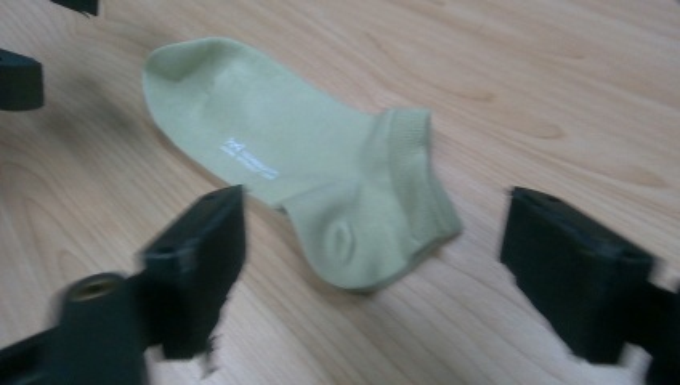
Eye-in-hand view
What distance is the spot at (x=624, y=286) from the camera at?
62 mm
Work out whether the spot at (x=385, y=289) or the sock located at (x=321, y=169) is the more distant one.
The sock located at (x=321, y=169)
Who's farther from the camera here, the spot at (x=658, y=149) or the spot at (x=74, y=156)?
The spot at (x=74, y=156)
